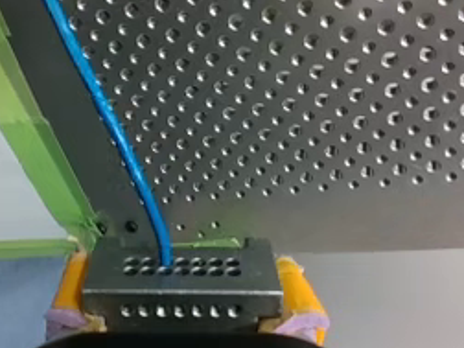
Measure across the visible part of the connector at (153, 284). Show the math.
Physical size ≈ 4.0 cm
Edge pixels: (83, 284), (280, 284)
Size in pixels = 280 − 83 = 197 px
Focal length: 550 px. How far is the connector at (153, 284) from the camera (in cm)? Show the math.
Distance from the camera = focal length × physical size / size in pixels = 550 × 4.0 / 197 = 11.2 cm
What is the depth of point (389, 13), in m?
0.301
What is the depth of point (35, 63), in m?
0.378
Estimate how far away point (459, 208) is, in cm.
37.5
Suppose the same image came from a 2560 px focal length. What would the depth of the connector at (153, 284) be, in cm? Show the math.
Distance from the camera = focal length × physical size / size in pixels = 2560 × 4.0 / 197 = 52.0 cm
